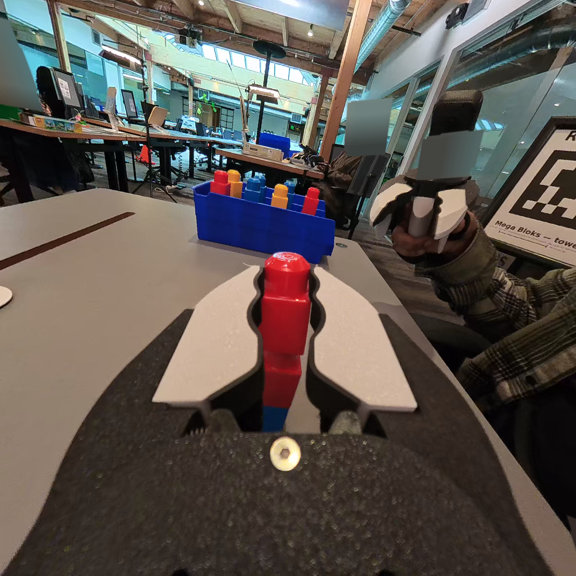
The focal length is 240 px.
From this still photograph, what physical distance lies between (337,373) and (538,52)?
4.625m

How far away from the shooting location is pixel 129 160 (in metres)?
4.536

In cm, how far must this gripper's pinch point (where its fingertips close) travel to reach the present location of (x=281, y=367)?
6.4

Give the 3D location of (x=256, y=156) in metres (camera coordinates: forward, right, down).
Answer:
(1.791, -0.237, -0.977)

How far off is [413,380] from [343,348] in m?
0.021

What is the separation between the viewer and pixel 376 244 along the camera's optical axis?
3559 mm

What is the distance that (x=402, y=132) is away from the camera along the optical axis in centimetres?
443.6

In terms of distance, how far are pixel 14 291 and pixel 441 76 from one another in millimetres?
4659

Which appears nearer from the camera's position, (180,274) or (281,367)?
(281,367)

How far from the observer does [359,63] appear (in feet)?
14.520

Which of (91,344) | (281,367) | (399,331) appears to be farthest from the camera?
(91,344)

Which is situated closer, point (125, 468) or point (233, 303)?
point (125, 468)

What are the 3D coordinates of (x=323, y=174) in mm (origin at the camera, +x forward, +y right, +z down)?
(1677, 247, -790)

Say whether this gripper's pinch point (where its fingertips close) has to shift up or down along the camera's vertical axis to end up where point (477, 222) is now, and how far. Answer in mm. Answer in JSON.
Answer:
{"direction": "up", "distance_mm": 83}

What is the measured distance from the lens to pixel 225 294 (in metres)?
0.102

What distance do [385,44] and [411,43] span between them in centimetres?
120.7

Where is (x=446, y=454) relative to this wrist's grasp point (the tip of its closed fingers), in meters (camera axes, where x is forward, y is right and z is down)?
(-0.090, 0.036, 0.047)

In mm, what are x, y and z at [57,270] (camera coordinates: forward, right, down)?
(322, -308, -24)

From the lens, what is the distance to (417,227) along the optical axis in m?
0.325

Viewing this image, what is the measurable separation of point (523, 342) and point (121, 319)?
0.524m

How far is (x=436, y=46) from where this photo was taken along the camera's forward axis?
336.2cm

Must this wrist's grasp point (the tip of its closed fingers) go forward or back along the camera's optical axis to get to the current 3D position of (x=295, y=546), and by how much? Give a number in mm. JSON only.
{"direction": "back", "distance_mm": 105}

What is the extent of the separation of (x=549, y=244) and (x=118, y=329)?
0.837 meters

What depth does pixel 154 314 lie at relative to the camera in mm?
289

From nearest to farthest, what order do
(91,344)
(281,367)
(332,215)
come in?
(281,367) < (91,344) < (332,215)

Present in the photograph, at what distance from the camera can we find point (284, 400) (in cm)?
17.3
